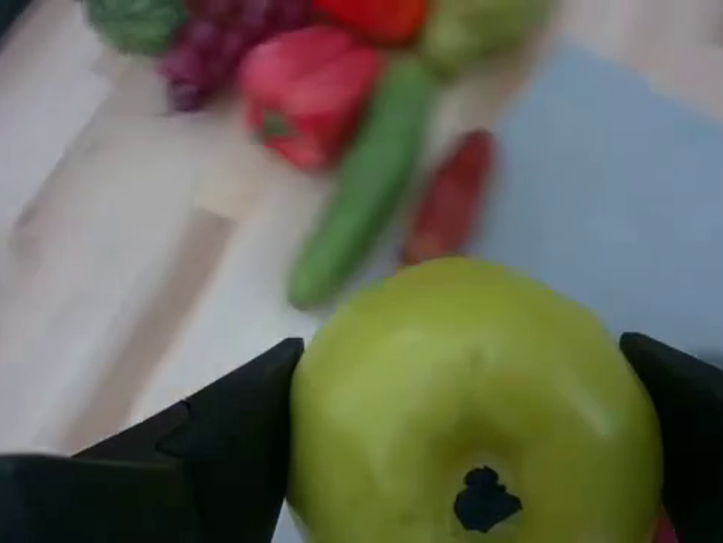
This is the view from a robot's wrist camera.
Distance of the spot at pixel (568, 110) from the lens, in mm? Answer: The depth is 315 mm.
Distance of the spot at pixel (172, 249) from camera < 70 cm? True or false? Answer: True
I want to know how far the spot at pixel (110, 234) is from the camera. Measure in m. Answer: That's 0.318 m.
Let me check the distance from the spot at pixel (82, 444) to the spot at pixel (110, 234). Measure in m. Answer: Close to 0.123 m.
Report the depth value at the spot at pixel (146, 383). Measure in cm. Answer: I'd estimate 28.9 cm.
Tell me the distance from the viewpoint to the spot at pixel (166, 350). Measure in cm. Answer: Maybe 29.4 cm.
